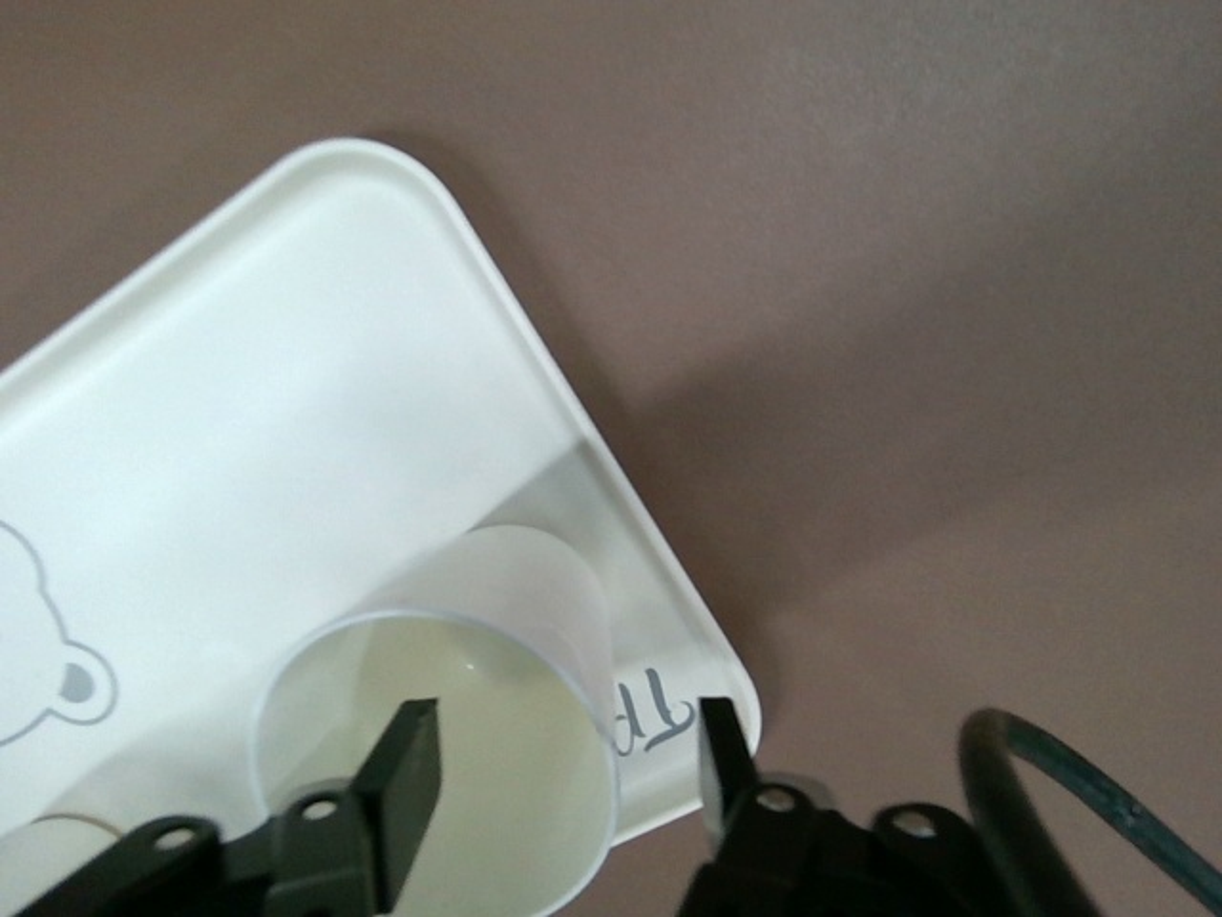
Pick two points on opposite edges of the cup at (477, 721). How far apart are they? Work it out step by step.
Physical size ~ 7.3 cm
Edges: (254, 733), (611, 715)
Size in the image = sqrt((611 - 254)**2 + (733 - 715)**2) = 357 px
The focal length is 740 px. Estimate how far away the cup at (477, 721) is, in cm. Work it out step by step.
Depth = focal length * physical size / size in the image = 740 * 7.3 / 357 = 15.1 cm
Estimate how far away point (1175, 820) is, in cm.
23.1
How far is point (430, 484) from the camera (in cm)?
22.2
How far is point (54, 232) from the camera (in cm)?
21.8
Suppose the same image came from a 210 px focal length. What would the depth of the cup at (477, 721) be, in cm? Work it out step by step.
Depth = focal length * physical size / size in the image = 210 * 7.3 / 357 = 4.3 cm
